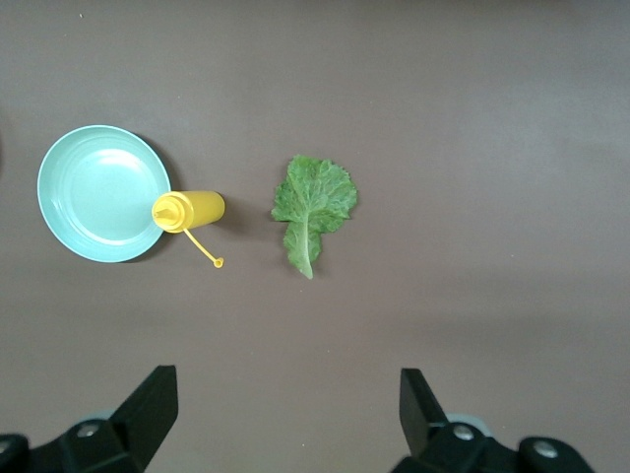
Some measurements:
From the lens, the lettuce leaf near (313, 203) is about 545 mm away.
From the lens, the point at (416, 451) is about 118 mm away.
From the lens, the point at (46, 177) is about 549 mm away.
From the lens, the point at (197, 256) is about 584 mm away.
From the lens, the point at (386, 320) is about 590 mm away.
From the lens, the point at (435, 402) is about 122 mm away.
